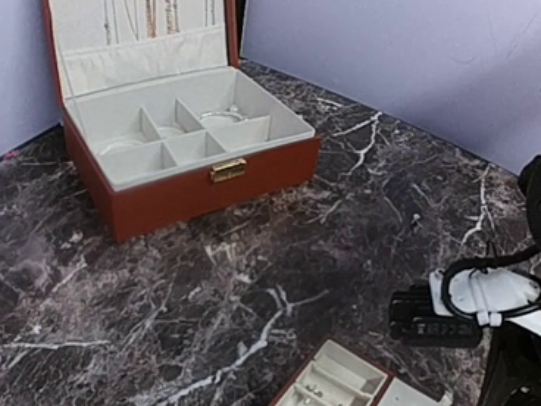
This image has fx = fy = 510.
Q: What's the distance from my viewpoint to the surface at (149, 299) in centimetres? Reply in plain English.
A: Seen from the camera, the surface at (149, 299) lies at a depth of 40.9 cm.
Q: What's the camera's distance to the surface at (5, 258) in centimetres? Reply in plain English.
A: The surface at (5, 258) is at a depth of 42.1 cm.
Q: Can you see whether the surface at (160, 374) or the surface at (155, 62) is farther from the camera? Reply in plain English.
A: Of the surface at (160, 374) and the surface at (155, 62), the one farther from the camera is the surface at (155, 62).
Q: depth of the surface at (102, 230)
I need it in centimetres. Reply in plain English.
A: The range from the camera to the surface at (102, 230) is 46.5 cm.
Q: Please tell me the depth of the surface at (522, 280) as seen from the camera. I need it in centimetres. Reply in plain English.
A: The distance between the lens and the surface at (522, 280) is 26.1 cm.
Q: Tell me the distance between the camera and the surface at (183, 41). I need it in centimetres. Reply in plain English.
A: The surface at (183, 41) is at a depth of 59.5 cm.
Q: The surface at (149, 299) to the surface at (160, 374), how far in centimetres? Reply in plain English.
A: The estimated distance from the surface at (160, 374) to the surface at (149, 299) is 7.4 cm.
